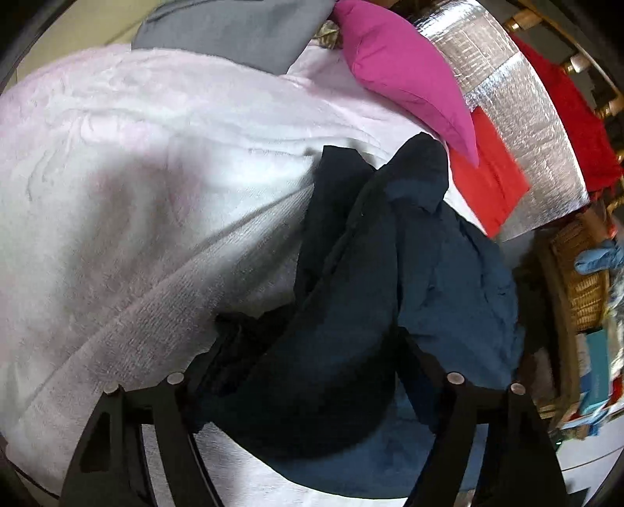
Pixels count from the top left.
1. Is the pale pink fluffy blanket at (136,156) or the point at (293,457) the nearer one?
point at (293,457)
2. What's the depth to the point at (380,237), in centimetres? Roughly is fine. Leave out the unit.
13
3. What's the z-distance of the dark navy crumpled cloth garment at (390,273) from the camera, in centimetres? Roughly is fine. Leave out the unit.
12
4. distance camera the point at (380,393)
(Unit: centimetres) Roughly is fine. Leave out the unit.
9
5. Depth check: is the point at (300,375) in front of the point at (194,132) from the camera's point of view? True or false?
true
6. Distance between the dark navy crumpled cloth garment at (390,273) and the pale pink fluffy blanket at (136,156) please
(Unit: centimetres) Roughly is fine. Leave out the unit.
17
7. Do you think the point at (415,191) or the point at (143,246) is closer to the camera?
point at (143,246)
